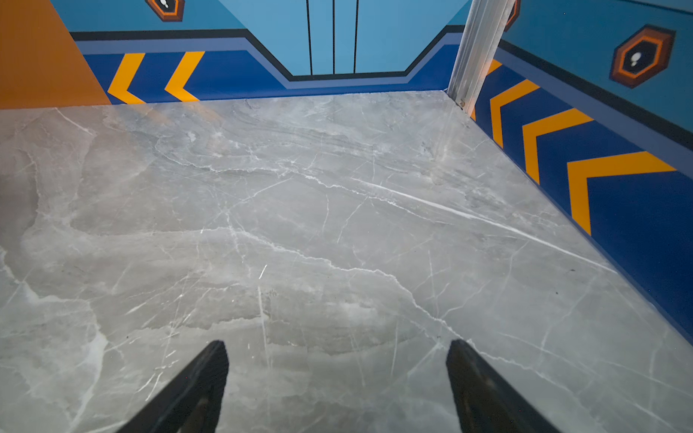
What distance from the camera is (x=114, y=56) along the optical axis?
35.8 cm

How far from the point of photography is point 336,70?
0.426 metres

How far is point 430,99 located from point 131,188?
1.374 ft

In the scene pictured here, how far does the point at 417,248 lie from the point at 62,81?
1.815 ft

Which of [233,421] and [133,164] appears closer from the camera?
[233,421]

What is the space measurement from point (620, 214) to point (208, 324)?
39.7cm

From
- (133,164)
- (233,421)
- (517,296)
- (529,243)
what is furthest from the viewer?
(133,164)

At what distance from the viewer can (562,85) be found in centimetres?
31.2

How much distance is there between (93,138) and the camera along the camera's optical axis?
305 millimetres

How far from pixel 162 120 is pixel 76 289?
240 millimetres

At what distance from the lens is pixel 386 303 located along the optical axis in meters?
0.184

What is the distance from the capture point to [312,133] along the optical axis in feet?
1.080

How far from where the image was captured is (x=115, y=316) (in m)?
0.170

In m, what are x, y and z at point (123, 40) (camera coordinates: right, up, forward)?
(-0.317, 0.235, 0.348)

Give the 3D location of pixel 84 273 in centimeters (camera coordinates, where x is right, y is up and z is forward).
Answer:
(-19.8, -4.0, 18.9)

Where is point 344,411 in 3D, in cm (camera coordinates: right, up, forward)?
(-0.1, -10.1, 14.2)

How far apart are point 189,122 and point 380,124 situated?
0.261m

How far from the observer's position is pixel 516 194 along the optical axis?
0.868 ft

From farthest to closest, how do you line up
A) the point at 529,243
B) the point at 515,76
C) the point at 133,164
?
the point at 515,76 → the point at 133,164 → the point at 529,243

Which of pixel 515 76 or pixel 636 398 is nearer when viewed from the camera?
pixel 636 398

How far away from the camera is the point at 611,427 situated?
0.143m

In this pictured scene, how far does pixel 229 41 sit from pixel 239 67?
0.113ft

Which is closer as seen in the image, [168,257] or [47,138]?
[168,257]
